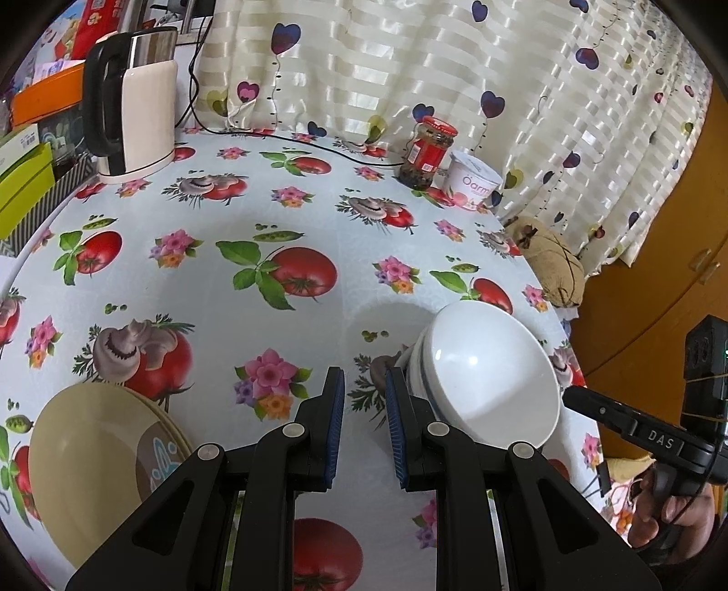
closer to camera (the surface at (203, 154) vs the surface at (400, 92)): the surface at (203, 154)
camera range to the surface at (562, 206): 69.1 cm
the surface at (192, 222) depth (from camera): 26.6 cm
